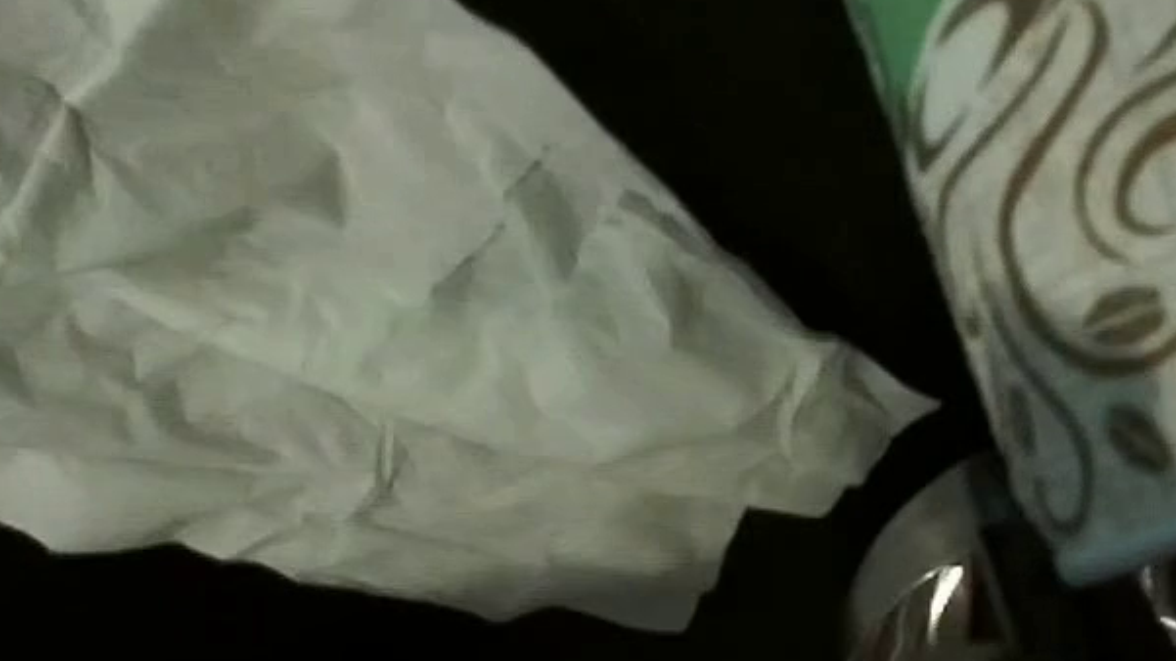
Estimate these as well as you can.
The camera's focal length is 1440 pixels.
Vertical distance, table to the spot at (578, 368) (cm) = 2
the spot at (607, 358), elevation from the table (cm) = 2
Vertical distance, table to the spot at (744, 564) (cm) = 0
